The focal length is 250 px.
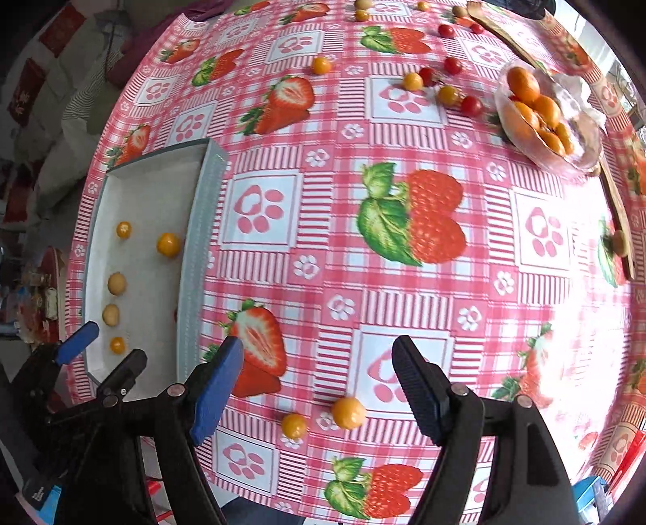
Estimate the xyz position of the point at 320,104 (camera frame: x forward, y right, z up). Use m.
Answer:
(0.201, 0.003, 0.165)

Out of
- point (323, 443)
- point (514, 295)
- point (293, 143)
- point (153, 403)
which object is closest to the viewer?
point (153, 403)

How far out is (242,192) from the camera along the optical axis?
20.9 cm

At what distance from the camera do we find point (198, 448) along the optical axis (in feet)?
0.669

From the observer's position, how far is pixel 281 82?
0.212 metres

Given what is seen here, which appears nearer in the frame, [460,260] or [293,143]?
[460,260]

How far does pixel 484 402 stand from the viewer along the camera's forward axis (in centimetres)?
6.4

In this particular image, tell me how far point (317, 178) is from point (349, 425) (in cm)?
19.2

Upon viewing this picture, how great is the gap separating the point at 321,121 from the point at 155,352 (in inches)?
11.33

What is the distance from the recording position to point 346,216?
186 mm

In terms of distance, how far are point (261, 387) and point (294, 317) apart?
6.8 centimetres

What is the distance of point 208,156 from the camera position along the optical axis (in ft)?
0.608

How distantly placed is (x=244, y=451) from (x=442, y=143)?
33.5 centimetres

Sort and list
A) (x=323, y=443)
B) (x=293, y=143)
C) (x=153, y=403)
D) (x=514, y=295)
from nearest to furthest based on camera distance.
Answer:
(x=153, y=403)
(x=514, y=295)
(x=323, y=443)
(x=293, y=143)

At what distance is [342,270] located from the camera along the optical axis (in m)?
0.183

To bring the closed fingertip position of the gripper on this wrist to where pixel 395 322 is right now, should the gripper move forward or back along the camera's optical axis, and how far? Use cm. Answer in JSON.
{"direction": "forward", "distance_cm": 4.2}

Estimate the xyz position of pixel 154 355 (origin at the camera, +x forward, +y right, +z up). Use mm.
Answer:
(219, -177, -87)

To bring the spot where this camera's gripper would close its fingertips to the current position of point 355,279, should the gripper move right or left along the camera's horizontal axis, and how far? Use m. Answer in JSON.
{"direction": "right", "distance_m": 0.027}

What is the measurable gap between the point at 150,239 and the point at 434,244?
0.280 meters

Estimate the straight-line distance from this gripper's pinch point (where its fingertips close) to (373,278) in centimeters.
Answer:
7.1

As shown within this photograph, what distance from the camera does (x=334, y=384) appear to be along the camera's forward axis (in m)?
0.178

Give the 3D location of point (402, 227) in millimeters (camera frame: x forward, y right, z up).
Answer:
(175, 64, 36)

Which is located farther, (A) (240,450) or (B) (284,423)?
(A) (240,450)

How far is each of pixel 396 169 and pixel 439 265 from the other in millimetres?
82

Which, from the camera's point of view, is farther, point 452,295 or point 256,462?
point 256,462

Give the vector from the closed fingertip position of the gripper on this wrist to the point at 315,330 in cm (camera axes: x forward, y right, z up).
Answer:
(5.6, -0.2, -0.5)

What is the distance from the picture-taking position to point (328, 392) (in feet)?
0.585
